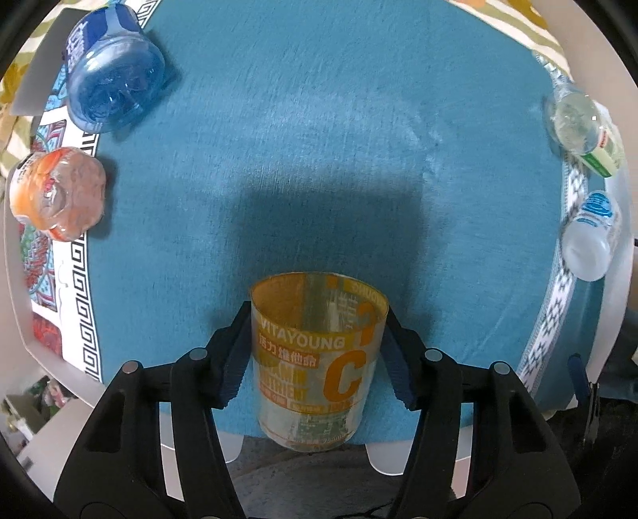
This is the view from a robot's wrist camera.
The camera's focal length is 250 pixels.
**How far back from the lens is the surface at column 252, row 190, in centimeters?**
11.7

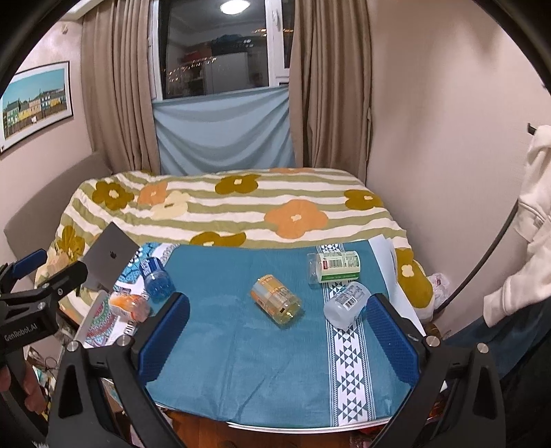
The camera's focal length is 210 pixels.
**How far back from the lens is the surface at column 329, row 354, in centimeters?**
30.7

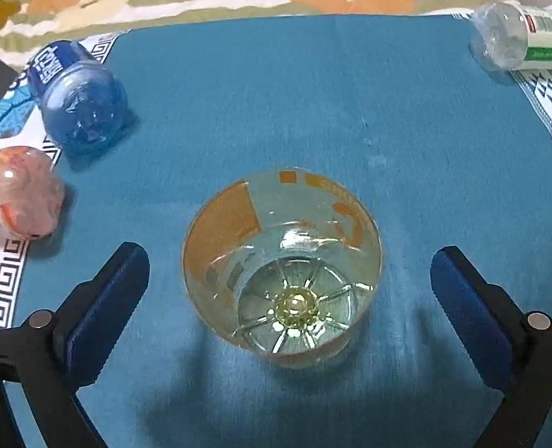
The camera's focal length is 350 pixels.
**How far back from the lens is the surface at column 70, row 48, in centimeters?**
19.9

